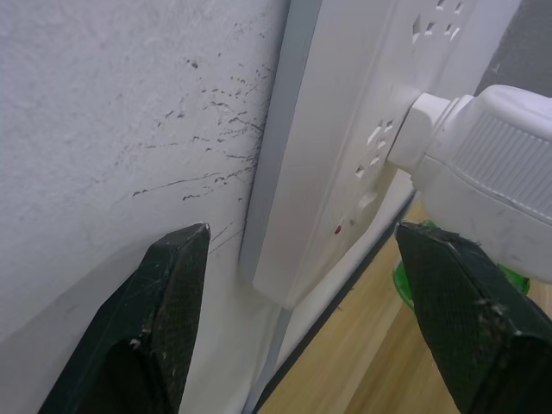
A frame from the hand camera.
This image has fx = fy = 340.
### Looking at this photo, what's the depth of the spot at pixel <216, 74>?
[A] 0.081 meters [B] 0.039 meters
[A] 0.081 meters

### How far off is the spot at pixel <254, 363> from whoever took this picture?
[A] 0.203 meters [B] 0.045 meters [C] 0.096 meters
[A] 0.203 meters

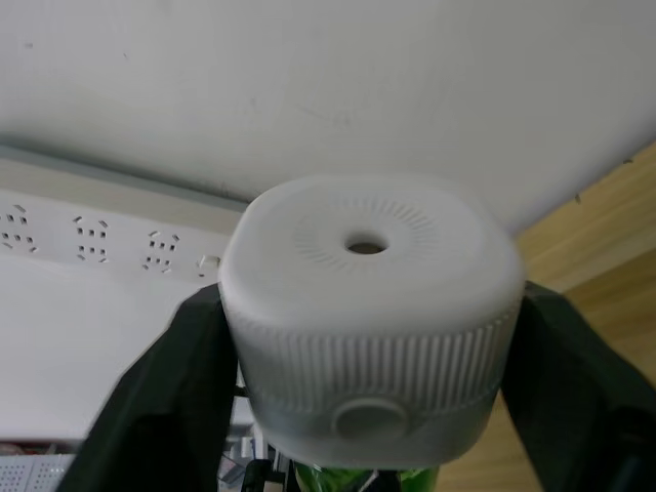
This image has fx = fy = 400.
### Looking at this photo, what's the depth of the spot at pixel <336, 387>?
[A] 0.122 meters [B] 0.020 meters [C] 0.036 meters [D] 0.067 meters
[D] 0.067 meters

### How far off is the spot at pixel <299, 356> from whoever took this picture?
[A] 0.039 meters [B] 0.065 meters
[B] 0.065 meters

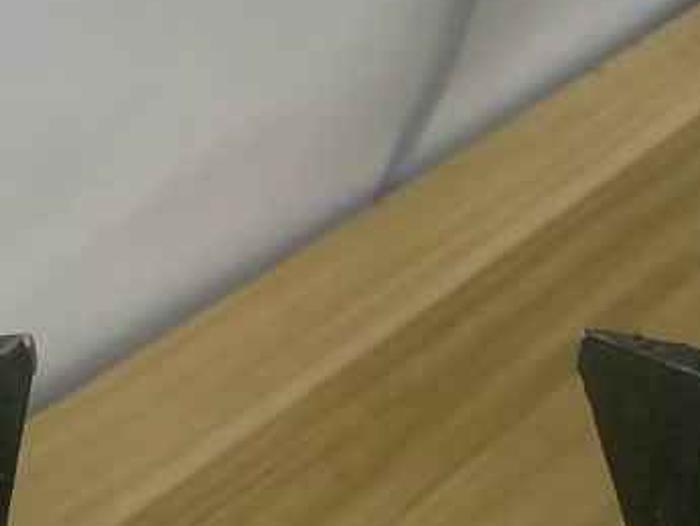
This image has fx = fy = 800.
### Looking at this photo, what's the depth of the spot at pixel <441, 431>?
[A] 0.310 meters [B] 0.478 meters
[A] 0.310 meters

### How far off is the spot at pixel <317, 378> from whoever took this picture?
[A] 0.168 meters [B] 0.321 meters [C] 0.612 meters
[B] 0.321 meters

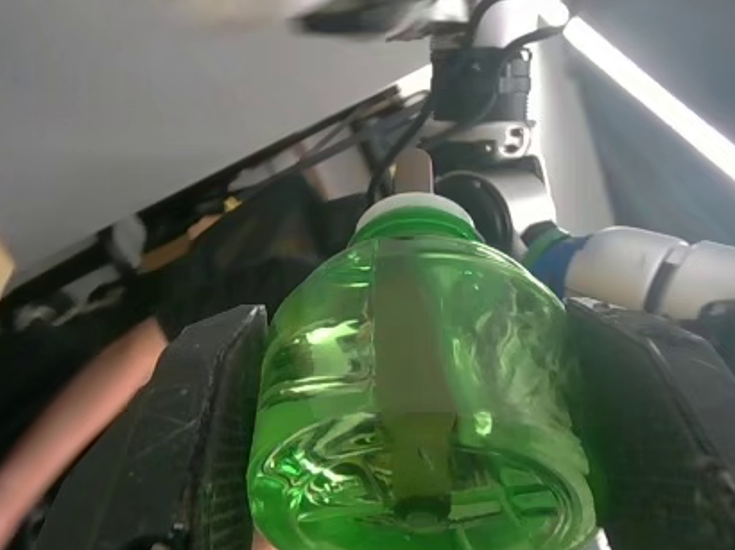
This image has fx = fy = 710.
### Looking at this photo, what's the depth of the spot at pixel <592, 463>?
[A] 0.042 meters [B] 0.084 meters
[B] 0.084 meters

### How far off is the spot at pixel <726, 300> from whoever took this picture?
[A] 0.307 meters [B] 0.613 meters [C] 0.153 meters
[A] 0.307 meters

